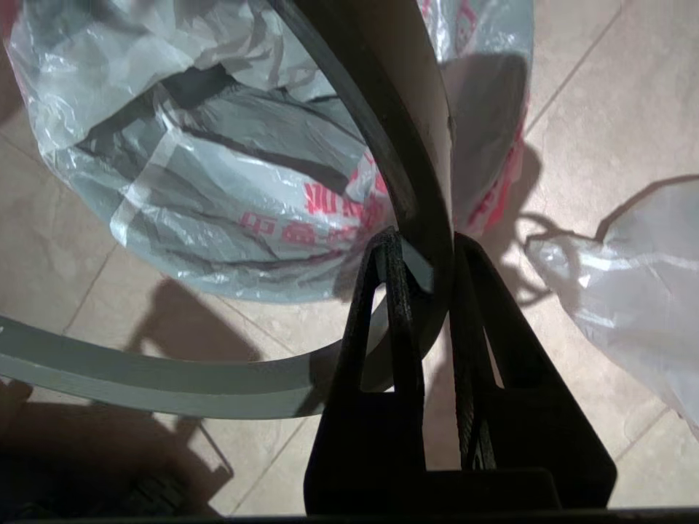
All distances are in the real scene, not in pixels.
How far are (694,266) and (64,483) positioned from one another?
73.1 centimetres

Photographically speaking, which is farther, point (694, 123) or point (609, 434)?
point (609, 434)

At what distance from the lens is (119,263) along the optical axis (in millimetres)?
585

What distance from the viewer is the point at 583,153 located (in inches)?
17.47

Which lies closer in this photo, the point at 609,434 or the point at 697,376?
the point at 697,376

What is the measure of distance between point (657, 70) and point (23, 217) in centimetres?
72.8

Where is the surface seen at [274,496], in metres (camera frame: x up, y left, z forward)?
(-0.297, 0.094, 0.596)

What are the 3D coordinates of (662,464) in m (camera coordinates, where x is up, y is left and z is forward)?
(-0.223, -0.344, 0.479)

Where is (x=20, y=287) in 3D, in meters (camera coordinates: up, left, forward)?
(-0.032, 0.413, 0.620)

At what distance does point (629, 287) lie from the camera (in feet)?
1.258

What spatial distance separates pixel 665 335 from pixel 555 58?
276 millimetres

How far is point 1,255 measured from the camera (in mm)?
618

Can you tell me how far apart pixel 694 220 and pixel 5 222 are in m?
0.754

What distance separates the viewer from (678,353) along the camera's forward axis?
33.8cm

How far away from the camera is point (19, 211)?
60.3 centimetres

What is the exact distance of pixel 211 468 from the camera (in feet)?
1.996

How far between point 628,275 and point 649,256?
0.023 meters

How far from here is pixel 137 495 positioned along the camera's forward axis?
57.7 cm

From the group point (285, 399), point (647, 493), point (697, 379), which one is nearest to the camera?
point (285, 399)

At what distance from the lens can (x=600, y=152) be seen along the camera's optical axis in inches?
17.32

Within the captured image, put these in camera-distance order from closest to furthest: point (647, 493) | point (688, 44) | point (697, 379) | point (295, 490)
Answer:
1. point (697, 379)
2. point (688, 44)
3. point (647, 493)
4. point (295, 490)

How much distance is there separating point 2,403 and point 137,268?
28.8cm

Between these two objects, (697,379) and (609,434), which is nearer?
(697,379)
